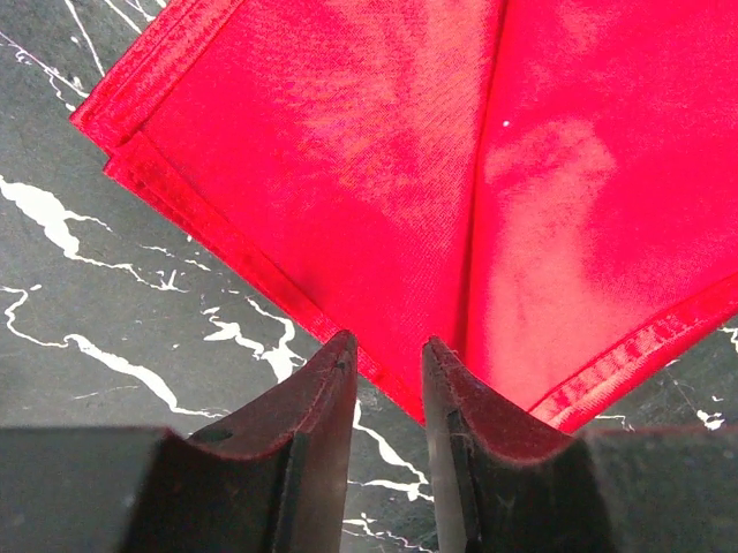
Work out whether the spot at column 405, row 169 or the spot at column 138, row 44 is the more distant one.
the spot at column 405, row 169
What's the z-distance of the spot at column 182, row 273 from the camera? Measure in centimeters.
around 17.8 cm
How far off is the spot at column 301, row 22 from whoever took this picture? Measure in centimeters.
around 14.5 cm
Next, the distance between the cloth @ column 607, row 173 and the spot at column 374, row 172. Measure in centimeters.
around 8.8 cm
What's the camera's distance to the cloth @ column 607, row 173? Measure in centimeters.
around 18.2 cm
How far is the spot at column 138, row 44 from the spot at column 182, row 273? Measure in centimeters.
around 7.3 cm
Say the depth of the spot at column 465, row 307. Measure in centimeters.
around 20.4 cm
